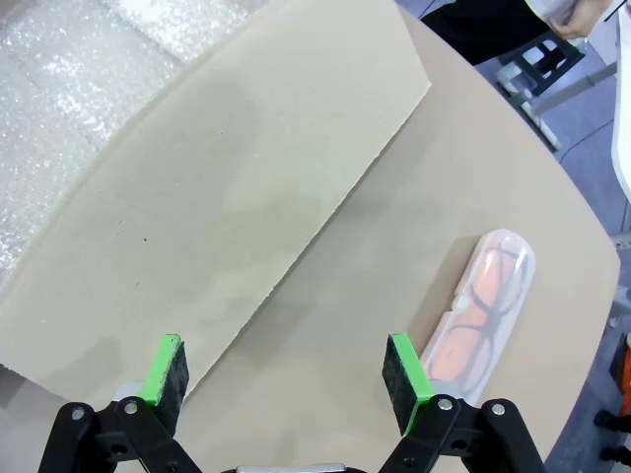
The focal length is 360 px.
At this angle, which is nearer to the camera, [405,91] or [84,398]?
[84,398]

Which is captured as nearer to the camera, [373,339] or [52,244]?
[52,244]

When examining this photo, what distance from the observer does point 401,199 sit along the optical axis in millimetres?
276

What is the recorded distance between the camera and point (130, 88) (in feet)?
0.747

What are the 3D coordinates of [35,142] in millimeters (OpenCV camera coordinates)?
(-214, -77, 204)

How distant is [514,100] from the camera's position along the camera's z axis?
4.523ft

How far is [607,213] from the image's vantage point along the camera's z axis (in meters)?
1.474

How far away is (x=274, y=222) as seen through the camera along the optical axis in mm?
205

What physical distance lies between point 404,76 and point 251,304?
197mm

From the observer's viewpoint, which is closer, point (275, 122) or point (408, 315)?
point (275, 122)

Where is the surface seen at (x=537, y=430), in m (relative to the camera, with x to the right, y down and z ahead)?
(0.239, 0.201, 0.294)

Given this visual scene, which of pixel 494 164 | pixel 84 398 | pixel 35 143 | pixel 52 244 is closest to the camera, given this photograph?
pixel 52 244

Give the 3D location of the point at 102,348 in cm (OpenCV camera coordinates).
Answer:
(-11.1, 5.4, 15.6)

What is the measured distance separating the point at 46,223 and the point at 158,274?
63mm

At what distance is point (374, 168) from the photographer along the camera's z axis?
0.272 meters

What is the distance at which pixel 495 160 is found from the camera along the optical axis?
0.309 m

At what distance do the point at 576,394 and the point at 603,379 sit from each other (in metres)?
1.841

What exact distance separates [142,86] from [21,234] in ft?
0.471

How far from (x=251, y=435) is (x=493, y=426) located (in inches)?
7.78

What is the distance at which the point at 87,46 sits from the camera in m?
0.221

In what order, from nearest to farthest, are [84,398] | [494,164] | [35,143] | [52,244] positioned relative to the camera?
1. [52,244]
2. [84,398]
3. [35,143]
4. [494,164]

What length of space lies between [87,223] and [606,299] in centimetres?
52.4

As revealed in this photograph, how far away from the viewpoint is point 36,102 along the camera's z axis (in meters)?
0.206
